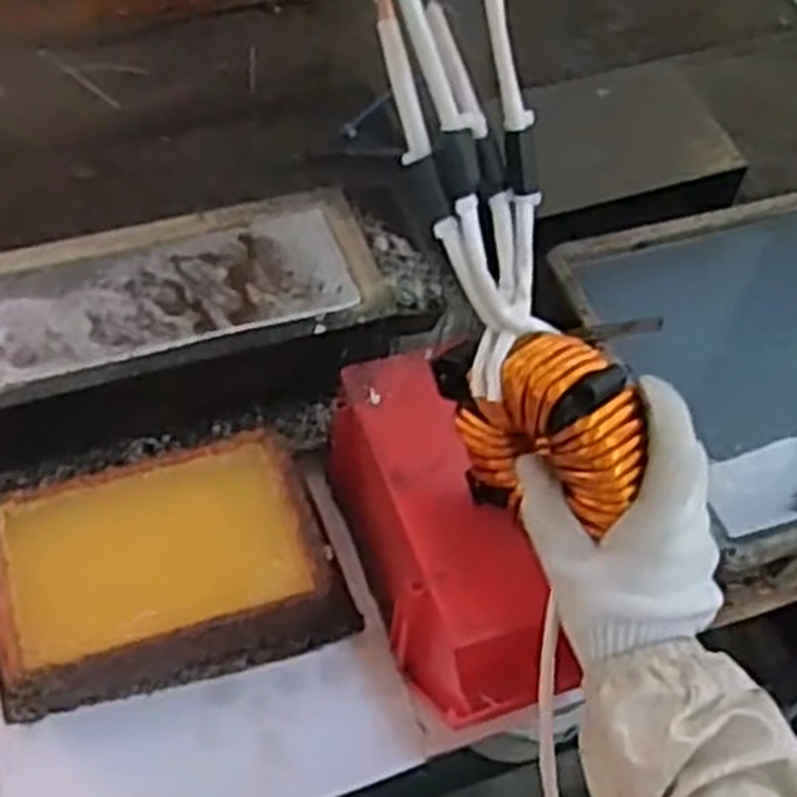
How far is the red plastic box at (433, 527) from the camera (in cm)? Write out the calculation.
Opposite edges: (374, 360), (504, 714)
Actual size ~ 23.8 cm
Size in the image = sqrt((504 - 374)**2 + (714 - 360)**2) = 377 px
Focal length ~ 1010 px
Depth = focal length * actual size / size in the image = 1010 * 23.8 / 377 = 63.8 cm
